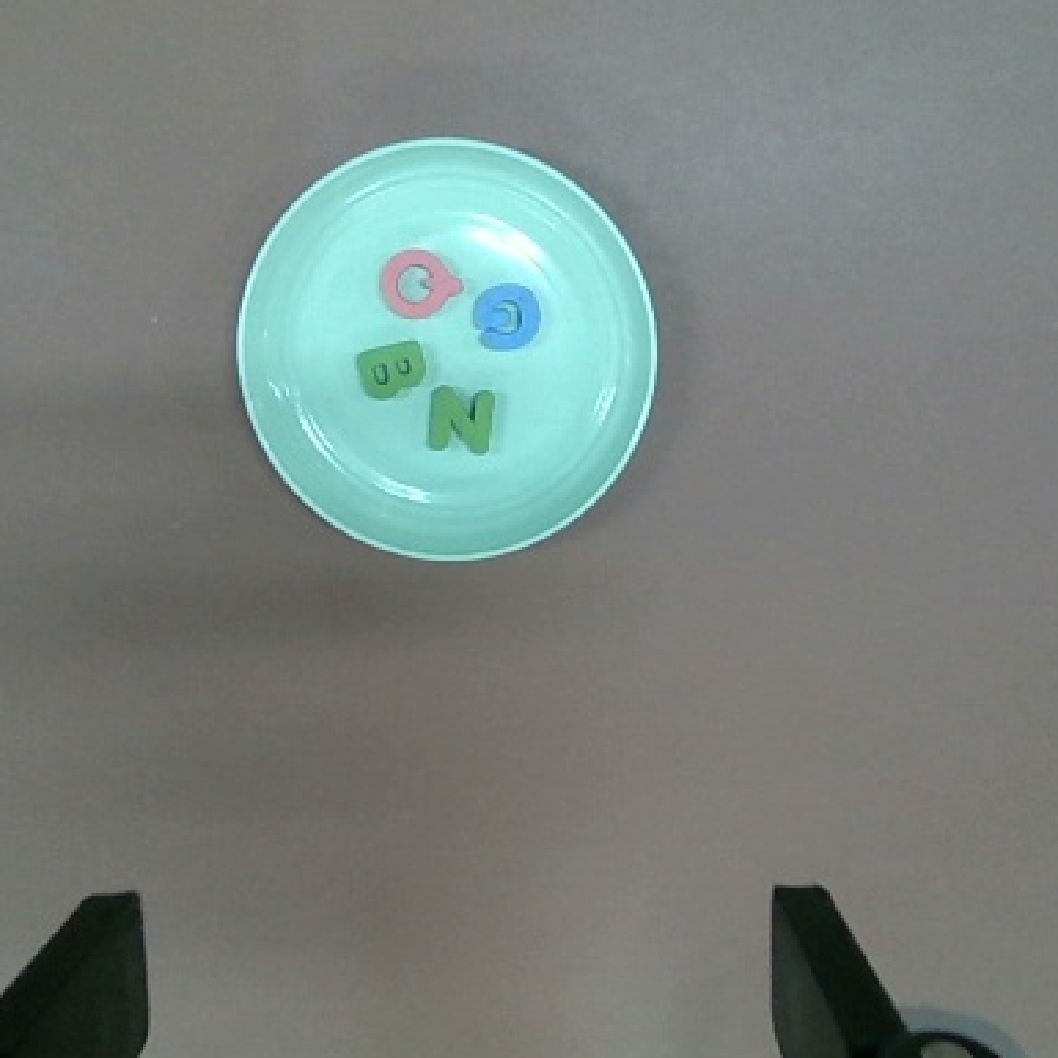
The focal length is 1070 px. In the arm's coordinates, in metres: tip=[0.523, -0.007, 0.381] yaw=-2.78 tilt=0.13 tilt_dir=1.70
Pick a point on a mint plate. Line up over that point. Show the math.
Mint plate: pixel (523, 504)
Going straight down, the gripper lands at: (520, 461)
Gap right in the image ≈ 0.001 m
Gap up in the image ≈ -0.020 m
Image right, in the arm's axes = (cos(yaw), sin(yaw)) = (cos(-2.78), sin(-2.78)) = (-0.935, -0.354)
Image up, in the arm's axes = (-sin(yaw), cos(yaw)) = (0.354, -0.935)
Move = gap right * image right + gap up * image up = 0.001 * (-0.935, -0.354) + (-0.020) * (0.354, -0.935) = (-0.008, 0.018) m
Goal = tip + move = (0.523, -0.007) + (-0.008, 0.018) = (0.515, 0.011) m
Distance to move = sqrt((-0.008)^2 + 0.018^2) = 0.01970 m
Lined up to begin with (within 0.02 m)? 0.01970 < 0.02, so yes
